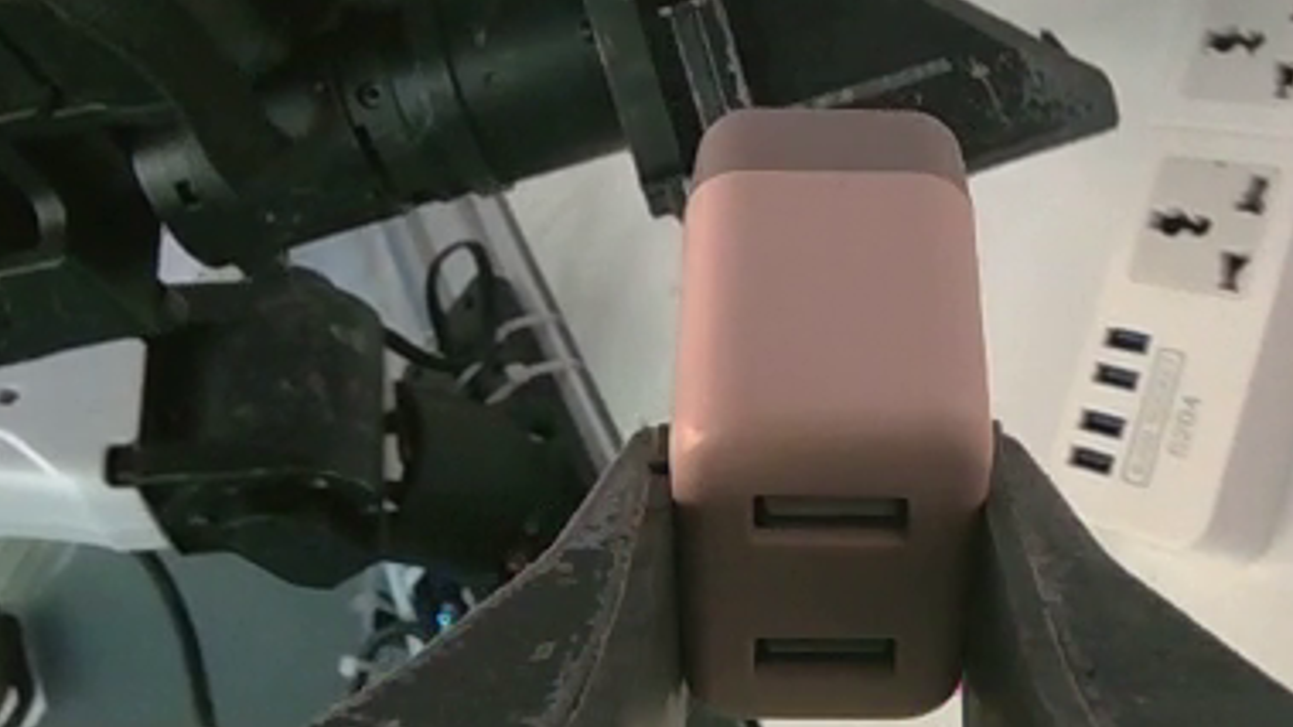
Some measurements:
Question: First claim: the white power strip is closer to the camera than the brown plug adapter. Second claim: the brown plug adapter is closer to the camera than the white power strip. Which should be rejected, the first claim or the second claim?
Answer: the first claim

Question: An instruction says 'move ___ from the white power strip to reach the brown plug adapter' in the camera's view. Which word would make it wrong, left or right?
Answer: right

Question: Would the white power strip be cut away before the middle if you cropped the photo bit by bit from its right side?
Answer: yes

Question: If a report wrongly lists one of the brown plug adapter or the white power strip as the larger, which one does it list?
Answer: the brown plug adapter

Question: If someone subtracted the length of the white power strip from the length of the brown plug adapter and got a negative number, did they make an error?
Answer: no

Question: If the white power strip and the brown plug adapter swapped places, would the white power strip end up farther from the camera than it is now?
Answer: no

